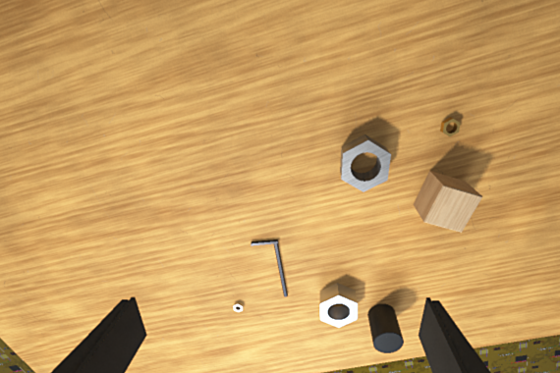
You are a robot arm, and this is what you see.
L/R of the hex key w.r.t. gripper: left
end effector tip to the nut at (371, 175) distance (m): 0.184
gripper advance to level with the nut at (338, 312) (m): 0.178
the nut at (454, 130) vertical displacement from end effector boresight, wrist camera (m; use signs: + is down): -0.027
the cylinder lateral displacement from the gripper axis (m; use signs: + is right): 0.085
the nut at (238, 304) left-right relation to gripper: left
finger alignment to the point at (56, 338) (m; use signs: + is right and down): (-0.302, 0.228)
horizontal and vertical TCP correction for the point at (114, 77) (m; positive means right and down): (-0.145, -0.067)
